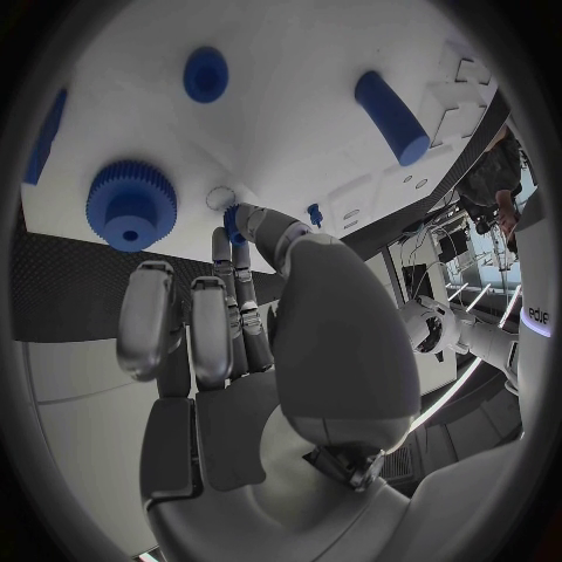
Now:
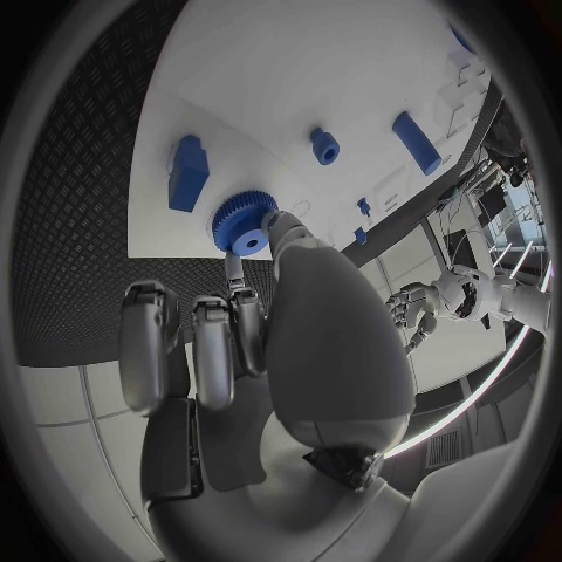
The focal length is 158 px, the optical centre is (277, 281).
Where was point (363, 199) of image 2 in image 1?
[315, 205]
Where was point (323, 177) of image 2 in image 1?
[250, 156]
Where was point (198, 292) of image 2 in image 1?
[113, 283]
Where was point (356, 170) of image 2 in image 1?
[303, 158]
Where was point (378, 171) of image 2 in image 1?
[336, 171]
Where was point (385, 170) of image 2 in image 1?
[346, 172]
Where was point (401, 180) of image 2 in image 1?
[365, 193]
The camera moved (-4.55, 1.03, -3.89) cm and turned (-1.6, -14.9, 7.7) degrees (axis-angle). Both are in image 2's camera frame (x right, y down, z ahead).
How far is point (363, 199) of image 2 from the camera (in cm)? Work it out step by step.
In image 1: (315, 205)
Lens distortion: too large to triangulate
Depth by eye ≈ 18.8 cm
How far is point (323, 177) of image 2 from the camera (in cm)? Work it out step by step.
In image 1: (250, 156)
Lens distortion: too large to triangulate
Depth by eye ≈ 12.9 cm
